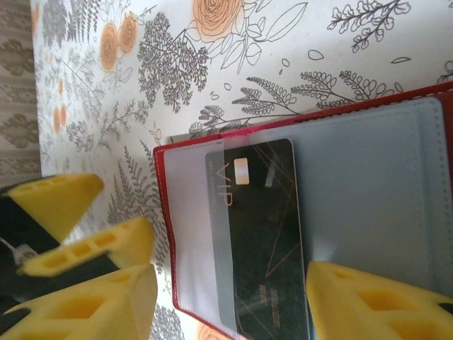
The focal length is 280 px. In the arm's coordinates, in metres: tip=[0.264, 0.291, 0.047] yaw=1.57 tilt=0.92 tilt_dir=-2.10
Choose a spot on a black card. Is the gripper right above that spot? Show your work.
Black card: pixel (253, 207)
Where the gripper would land: (278, 257)
Gap right in the image ≈ -0.013 m
Gap up in the image ≈ 0.019 m
Image right, in the arm's axes = (cos(yaw), sin(yaw)) = (cos(1.57), sin(1.57)) = (0.001, 1.000)
Image up, in the arm's axes = (-sin(yaw), cos(yaw)) = (-1.000, 0.001)
Move = gap right × image right + gap up × image up = -0.013 × (0.001, 1.000) + 0.019 × (-1.000, 0.001) = (-0.019, -0.013) m
New position = tip + move = (0.264, 0.291) + (-0.019, -0.013) = (0.245, 0.278) m
Distance to move = √((-0.019)² + (-0.013)²) = 0.023 m
Lined up (within 0.02 m)? 0.023 ≥ 0.02, so no
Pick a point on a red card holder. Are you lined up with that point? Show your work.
Red card holder: pixel (442, 91)
Where the gripper would land: (278, 257)
Gap right in the image ≈ 0.052 m
Gap up in the image ≈ 0.055 m
Image right, in the arm's axes = (cos(yaw), sin(yaw)) = (cos(1.57), sin(1.57)) = (0.001, 1.000)
Image up, in the arm's axes = (-sin(yaw), cos(yaw)) = (-1.000, 0.001)
Move = gap right × image right + gap up × image up = 0.052 × (0.001, 1.000) + 0.055 × (-1.000, 0.001) = (-0.055, 0.052) m
New position = tip + move = (0.264, 0.291) + (-0.055, 0.052) = (0.209, 0.343) m
Distance to move = √((-0.055)² + 0.052²) = 0.076 m
Lined up (within 0.02 m)? 0.076 ≥ 0.02, so no
